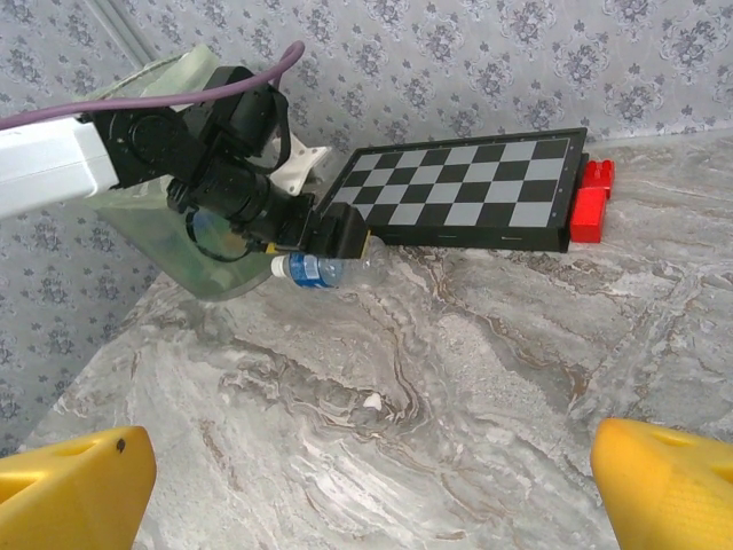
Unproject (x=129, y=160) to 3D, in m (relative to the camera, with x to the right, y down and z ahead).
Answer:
(-0.179, -0.086, 0.333)

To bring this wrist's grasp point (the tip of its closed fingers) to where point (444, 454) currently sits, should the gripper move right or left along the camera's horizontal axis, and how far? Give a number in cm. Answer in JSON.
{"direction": "right", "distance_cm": 6.9}

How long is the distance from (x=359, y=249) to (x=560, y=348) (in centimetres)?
22.6

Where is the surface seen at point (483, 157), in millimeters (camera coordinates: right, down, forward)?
(157, -160, 607)

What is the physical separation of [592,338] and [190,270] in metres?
0.523

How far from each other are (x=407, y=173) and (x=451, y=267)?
17.6 centimetres

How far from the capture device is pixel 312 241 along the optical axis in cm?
46.4

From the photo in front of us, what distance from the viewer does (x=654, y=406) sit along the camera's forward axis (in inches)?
14.33

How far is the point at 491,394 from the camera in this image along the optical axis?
1.393ft

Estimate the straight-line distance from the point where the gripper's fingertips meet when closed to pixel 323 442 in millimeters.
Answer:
394

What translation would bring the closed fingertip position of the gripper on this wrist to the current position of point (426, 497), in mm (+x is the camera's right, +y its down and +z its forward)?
(50, 157, 293)

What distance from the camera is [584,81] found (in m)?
0.576

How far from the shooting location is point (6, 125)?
0.314 meters

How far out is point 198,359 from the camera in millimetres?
622

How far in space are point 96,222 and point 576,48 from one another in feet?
2.598

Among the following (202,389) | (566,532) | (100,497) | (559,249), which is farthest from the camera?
(202,389)

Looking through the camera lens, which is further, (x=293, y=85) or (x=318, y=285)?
(x=293, y=85)

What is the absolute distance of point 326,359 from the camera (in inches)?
20.98

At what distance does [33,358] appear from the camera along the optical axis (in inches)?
27.85

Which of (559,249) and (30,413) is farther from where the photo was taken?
(30,413)

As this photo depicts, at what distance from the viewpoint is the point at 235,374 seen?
57.5 cm

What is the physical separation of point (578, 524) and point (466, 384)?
14.8 cm

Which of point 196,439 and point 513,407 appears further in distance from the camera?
point 196,439

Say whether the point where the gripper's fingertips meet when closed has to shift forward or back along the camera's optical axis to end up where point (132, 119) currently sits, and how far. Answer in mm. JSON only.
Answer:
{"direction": "forward", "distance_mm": 232}

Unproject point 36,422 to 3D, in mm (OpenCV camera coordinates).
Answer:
(-537, 237, 715)

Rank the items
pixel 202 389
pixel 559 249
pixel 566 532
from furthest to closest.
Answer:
1. pixel 202 389
2. pixel 559 249
3. pixel 566 532

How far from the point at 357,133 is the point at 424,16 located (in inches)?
9.34
